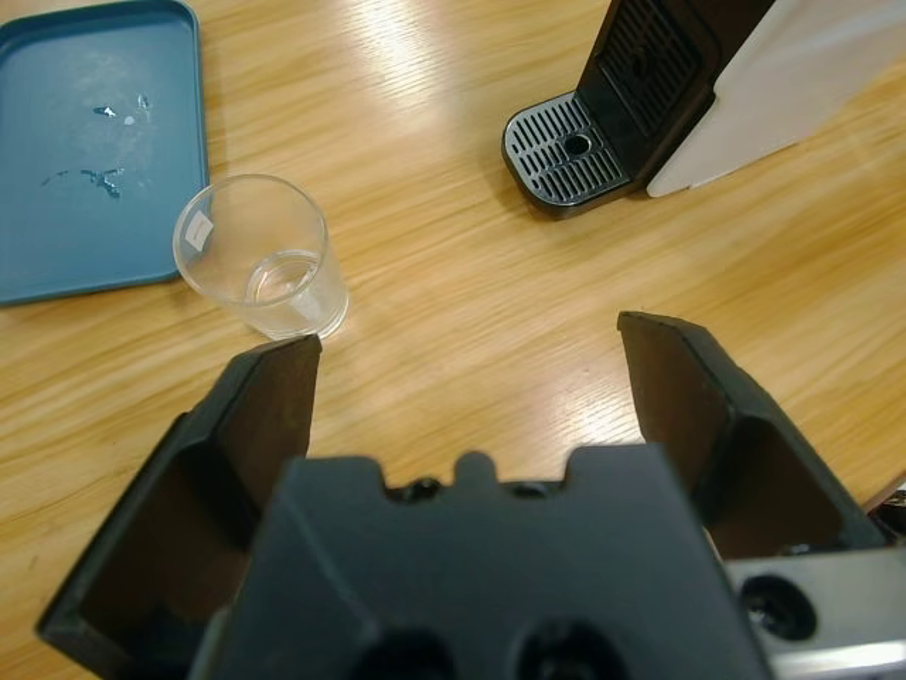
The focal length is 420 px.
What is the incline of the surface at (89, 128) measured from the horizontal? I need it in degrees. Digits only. 0
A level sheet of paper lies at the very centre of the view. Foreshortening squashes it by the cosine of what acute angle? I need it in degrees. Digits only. 16
